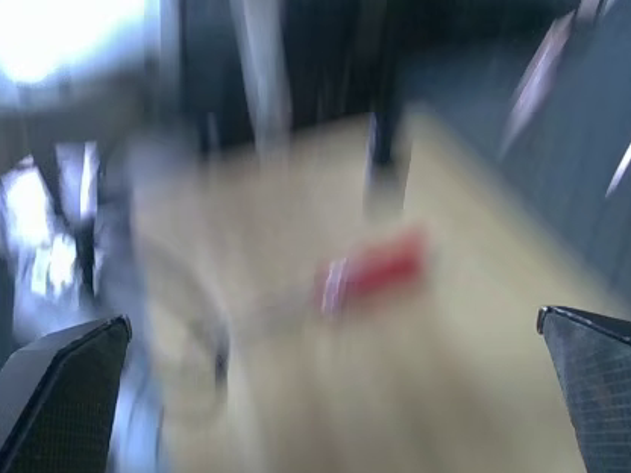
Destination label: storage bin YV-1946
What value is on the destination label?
The destination label gives the value YV-1946.
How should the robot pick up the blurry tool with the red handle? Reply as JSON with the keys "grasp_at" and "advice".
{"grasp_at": "the red handle", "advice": "Close the fingers across the handle, lift slowly and keep the thin end pointed away from people."}
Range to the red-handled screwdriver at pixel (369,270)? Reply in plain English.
From the lens, the red-handled screwdriver at pixel (369,270) is about 427 millimetres away.
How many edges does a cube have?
A cube has 12 edges.
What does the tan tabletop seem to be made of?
Wood, or a wood-look material
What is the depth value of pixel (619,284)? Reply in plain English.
The camera sees pixel (619,284) at a depth of 369 millimetres.
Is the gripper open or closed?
Open
